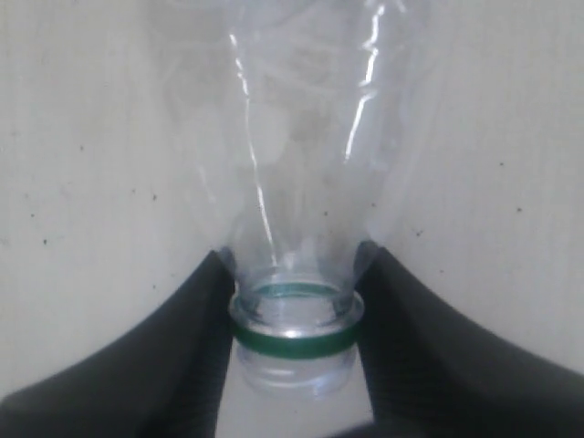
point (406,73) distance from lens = 0.120 meters.
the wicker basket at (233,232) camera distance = Not in frame.
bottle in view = YES.
